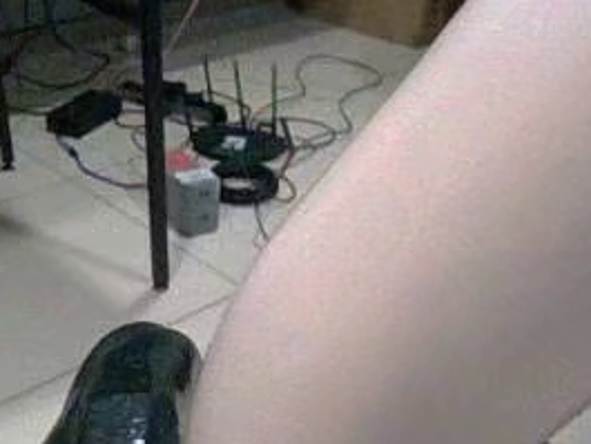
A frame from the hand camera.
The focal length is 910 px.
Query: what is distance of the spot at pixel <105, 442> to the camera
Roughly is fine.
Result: Close to 0.06 meters.
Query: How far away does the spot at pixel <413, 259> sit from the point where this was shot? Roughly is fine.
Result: The camera is 0.06 meters from the spot at pixel <413, 259>.
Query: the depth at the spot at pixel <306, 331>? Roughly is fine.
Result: Roughly 0.06 meters from the viewpoint.
